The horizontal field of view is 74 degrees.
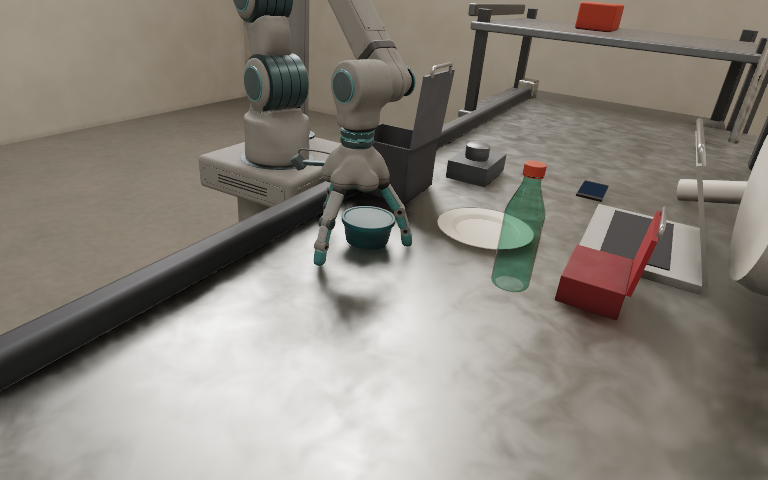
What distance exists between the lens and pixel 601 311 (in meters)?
0.827

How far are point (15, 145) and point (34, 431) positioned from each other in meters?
4.143

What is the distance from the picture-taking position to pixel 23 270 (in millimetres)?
2341

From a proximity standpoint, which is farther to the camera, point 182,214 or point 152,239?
point 182,214

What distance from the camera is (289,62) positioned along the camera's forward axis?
1.121m

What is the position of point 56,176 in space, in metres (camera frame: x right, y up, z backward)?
(-2.144, 0.416, -3.351)

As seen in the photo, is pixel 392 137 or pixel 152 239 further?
pixel 152 239

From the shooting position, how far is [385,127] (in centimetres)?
131.2

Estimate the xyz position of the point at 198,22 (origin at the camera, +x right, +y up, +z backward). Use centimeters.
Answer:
(-182.2, 213.6, -502.6)

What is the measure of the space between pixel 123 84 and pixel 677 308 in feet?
15.852

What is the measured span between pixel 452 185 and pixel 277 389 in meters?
0.824

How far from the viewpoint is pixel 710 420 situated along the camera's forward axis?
639mm

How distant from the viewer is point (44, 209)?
114.55 inches

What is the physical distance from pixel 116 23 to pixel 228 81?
139.5 centimetres

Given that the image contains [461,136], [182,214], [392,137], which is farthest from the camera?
[182,214]

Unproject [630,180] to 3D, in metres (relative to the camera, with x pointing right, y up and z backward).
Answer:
(0.709, 0.171, -1.472)

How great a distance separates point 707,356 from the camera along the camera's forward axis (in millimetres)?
756

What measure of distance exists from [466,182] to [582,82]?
331.6cm

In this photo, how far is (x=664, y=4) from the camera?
3693mm

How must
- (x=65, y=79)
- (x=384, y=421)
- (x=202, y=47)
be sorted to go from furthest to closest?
(x=202, y=47) → (x=65, y=79) → (x=384, y=421)

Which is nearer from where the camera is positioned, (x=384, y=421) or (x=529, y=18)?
(x=384, y=421)

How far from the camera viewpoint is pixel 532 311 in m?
0.827

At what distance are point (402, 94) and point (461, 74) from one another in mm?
3953
